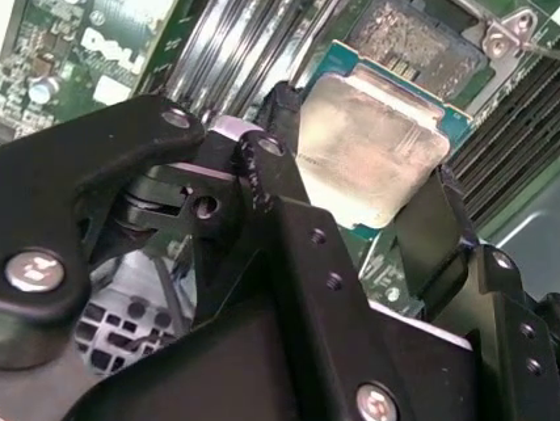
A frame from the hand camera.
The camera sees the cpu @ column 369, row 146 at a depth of 14.1 centimetres.
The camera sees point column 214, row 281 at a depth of 10.4 centimetres.
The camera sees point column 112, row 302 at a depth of 31.5 centimetres.
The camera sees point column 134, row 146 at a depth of 9.2 centimetres.
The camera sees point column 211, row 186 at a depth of 10.5 centimetres.
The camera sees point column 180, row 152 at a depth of 10.1 centimetres.
